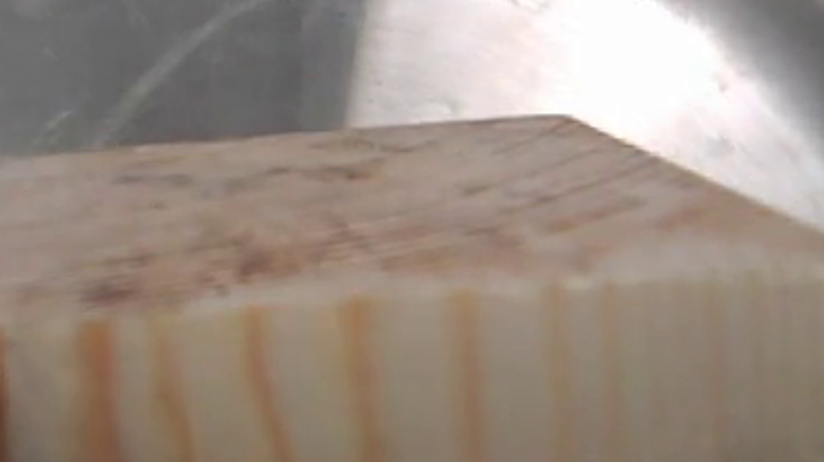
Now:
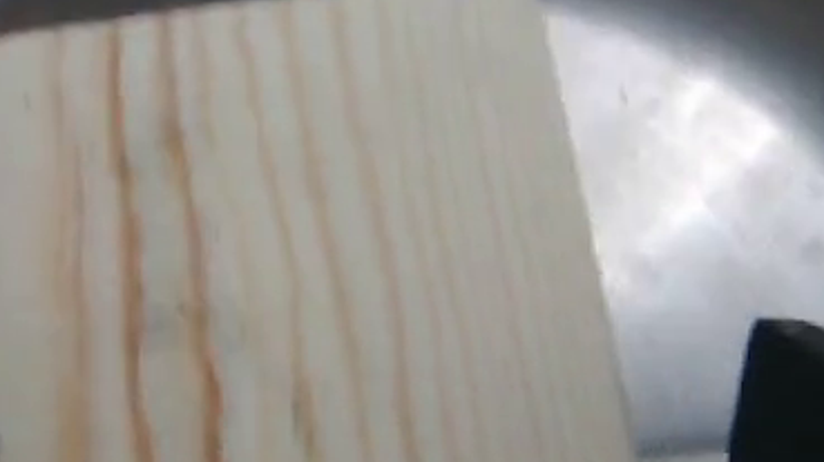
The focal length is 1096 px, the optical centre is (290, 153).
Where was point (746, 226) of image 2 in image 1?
[645, 127]
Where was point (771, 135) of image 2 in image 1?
[670, 29]
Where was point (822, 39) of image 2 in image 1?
out of view
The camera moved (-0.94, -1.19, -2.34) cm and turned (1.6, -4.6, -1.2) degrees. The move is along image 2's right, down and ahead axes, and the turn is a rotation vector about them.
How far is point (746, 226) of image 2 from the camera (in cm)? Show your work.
In image 1: (645, 127)
Lens distortion: small
Without the rotation = (645, 127) rotated by (-1.6, 4.6, 1.2) degrees = (745, 166)
Disparity in y = 166 - 226 = -60 px
Pixels from centre = 166 - 153 = 13 px
Depth = (focal length * move down - pixels from centre * move ahead) / disparity = (1096 * (-1.19) - 13 * (-2.34)) / (-60) = (-1304.24 - (-30.42)) / (-60) = -1273.82 / (-60) = 21.2 cm
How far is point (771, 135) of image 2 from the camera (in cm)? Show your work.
In image 1: (670, 29)
Lens distortion: small
Without the rotation = (670, 29) rotated by (-1.6, 4.6, 1.2) degrees = (773, 66)
Disparity in y = 66 - 135 = -69 px
Pixels from centre = 66 - 153 = -87 px
Depth = (focal length * move down - pixels from centre * move ahead) / disparity = (1096 * (-1.19) - (-87) * (-2.34)) / (-69) = (-1304.24 - 203.58) / (-69) = -1507.82 / (-69) = 21.9 cm
